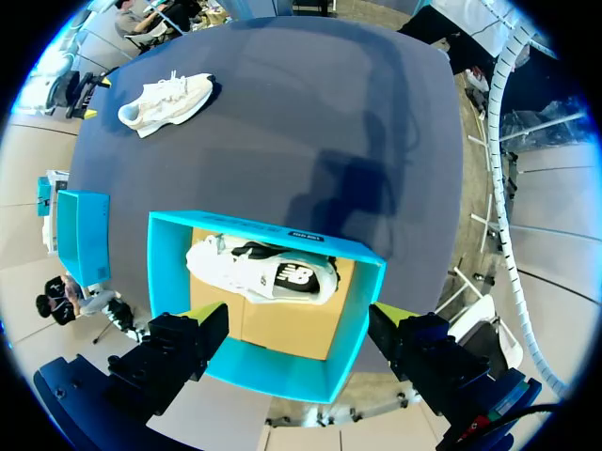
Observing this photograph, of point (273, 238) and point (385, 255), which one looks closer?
point (273, 238)

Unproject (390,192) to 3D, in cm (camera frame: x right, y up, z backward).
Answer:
(18.3, 7.6, -36.5)

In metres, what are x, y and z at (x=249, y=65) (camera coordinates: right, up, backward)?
(-0.125, 0.416, -0.361)

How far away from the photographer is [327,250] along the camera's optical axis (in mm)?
246

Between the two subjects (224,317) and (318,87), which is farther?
(318,87)

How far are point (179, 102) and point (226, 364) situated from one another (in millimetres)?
579

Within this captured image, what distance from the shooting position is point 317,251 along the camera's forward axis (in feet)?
0.808

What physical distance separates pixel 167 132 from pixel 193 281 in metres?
0.389

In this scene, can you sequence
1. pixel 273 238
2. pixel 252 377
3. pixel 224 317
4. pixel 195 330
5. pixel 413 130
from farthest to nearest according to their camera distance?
pixel 413 130, pixel 252 377, pixel 273 238, pixel 224 317, pixel 195 330

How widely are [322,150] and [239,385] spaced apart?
1.589ft

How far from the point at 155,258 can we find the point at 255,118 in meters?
0.345

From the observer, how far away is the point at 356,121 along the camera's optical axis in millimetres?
358

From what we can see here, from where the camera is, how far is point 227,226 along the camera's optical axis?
267 millimetres

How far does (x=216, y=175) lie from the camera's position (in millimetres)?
391

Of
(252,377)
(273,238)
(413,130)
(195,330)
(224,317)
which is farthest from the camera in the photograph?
(413,130)

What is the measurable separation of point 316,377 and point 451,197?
1.623 feet

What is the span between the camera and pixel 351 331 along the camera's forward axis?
0.293 m

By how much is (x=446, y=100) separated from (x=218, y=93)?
1.915ft

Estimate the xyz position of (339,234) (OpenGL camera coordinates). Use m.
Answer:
(0.077, -0.008, -0.380)

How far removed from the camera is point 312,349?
0.402 m

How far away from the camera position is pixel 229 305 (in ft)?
1.340

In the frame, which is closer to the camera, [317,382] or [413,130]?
[317,382]

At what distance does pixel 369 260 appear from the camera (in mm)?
242
